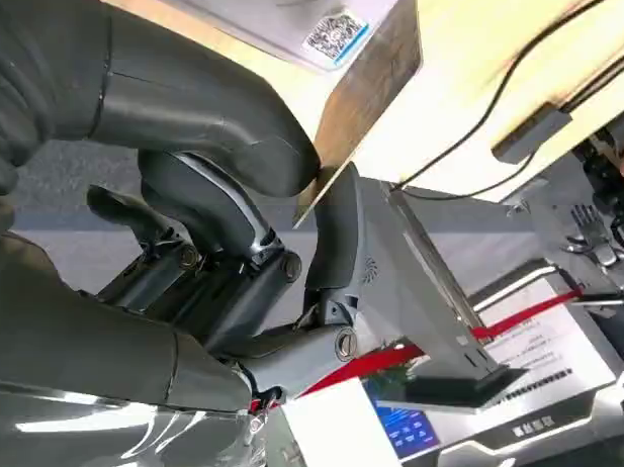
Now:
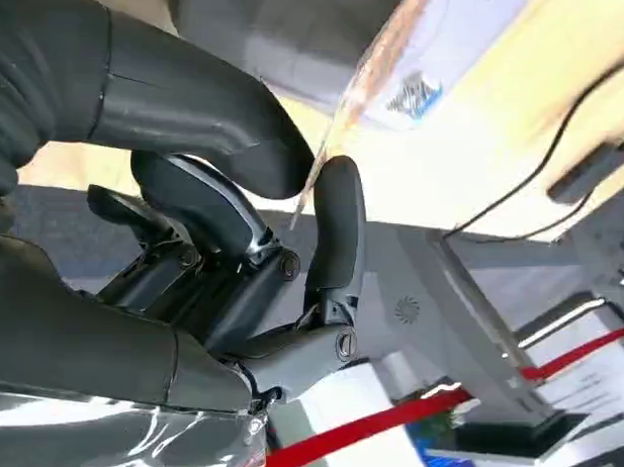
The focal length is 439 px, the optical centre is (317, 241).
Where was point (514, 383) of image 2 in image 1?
[463, 340]
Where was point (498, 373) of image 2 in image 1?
[449, 331]
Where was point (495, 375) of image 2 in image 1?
[446, 333]
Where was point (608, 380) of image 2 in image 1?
[553, 341]
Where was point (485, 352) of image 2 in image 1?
[439, 312]
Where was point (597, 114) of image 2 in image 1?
[538, 73]
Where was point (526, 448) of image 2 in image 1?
[469, 399]
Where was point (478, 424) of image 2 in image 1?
[427, 377]
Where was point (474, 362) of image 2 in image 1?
[428, 321]
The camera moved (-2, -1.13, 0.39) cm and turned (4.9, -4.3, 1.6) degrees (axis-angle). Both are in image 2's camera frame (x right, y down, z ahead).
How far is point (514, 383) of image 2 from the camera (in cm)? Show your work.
In image 1: (463, 340)
Lens distortion: small
Without the rotation = (463, 340) rotated by (-4.9, 4.3, -1.6) degrees = (508, 379)
Parallax in x = 508 − 514 = -6 px, too small to triangulate
Depth by eye ≈ 133.6 cm
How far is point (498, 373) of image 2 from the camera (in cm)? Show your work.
In image 1: (449, 331)
Lens distortion: small
Without the rotation = (449, 331) rotated by (-4.9, 4.3, -1.6) degrees = (492, 369)
Parallax in x = 492 − 498 = -6 px, too small to triangulate
Depth by eye ≈ 133.2 cm
